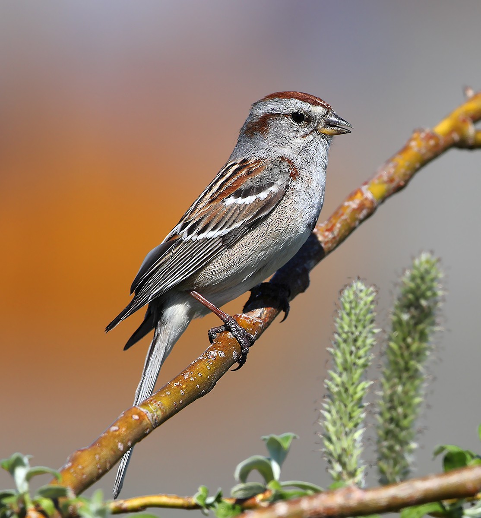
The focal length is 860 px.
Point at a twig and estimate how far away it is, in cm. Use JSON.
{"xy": [178, 503], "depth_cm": 28.6}
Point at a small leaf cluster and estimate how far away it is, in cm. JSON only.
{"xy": [270, 472], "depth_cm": 28.0}
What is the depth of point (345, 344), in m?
0.32
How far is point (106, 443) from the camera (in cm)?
29.8
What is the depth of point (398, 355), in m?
0.35
